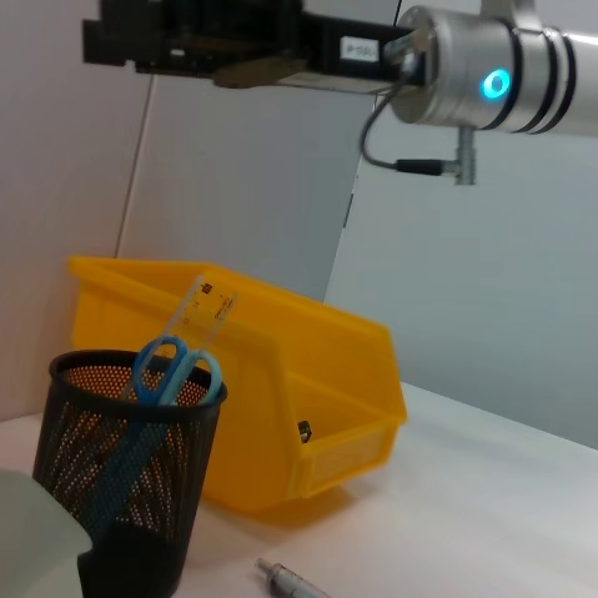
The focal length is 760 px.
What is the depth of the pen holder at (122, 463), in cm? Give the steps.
Actual span ~ 7.8 cm
Opposite edges: (37, 457), (198, 496)
Span in pixels = sqrt((198 - 37)**2 + (496 - 457)**2) = 166 px
Distance = focal length * actual span / span in pixels = 760 * 7.8 / 166 = 35.7 cm
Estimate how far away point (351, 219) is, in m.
0.96
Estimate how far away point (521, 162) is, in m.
0.93
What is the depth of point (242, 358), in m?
0.46
